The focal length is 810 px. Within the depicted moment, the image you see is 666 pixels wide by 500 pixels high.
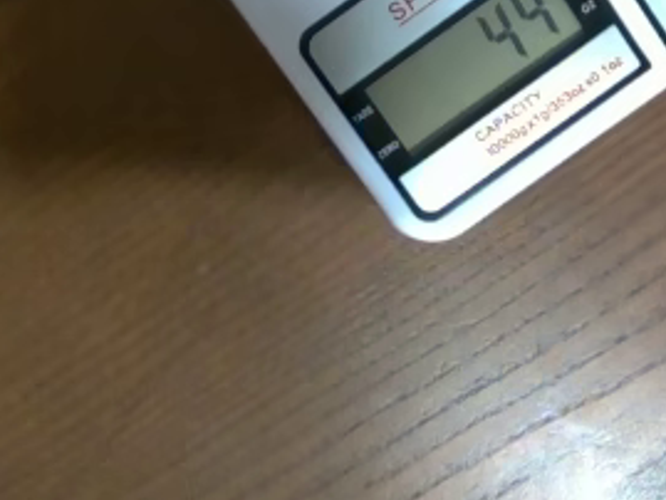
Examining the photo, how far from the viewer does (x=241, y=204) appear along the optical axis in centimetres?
21.5

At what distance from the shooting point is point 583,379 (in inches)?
8.53

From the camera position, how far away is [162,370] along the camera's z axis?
0.221 m

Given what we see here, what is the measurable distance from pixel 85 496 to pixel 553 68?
167 mm

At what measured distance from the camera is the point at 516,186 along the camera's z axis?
7.74 inches

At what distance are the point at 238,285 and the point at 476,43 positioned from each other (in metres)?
0.088

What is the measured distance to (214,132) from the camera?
0.701 feet

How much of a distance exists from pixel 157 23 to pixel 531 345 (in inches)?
5.18

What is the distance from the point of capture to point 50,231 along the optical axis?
0.715 ft

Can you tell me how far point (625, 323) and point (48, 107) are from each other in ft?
0.540

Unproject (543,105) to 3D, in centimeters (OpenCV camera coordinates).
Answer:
(5.1, -3.5, 19.3)

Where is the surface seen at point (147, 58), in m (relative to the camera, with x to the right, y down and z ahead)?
(-0.049, -0.051, 0.212)

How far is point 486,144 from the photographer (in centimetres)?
19.4

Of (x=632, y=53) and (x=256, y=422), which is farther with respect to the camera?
(x=256, y=422)

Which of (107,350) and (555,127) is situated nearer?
(555,127)

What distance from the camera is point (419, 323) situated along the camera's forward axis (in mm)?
217

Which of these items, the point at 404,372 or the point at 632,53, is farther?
the point at 404,372

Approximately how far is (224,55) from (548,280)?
105mm

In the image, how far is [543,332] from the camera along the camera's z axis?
216mm

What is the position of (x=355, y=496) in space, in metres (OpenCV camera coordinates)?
(0.006, 0.066, 0.222)

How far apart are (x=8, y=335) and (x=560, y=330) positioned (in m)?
0.149
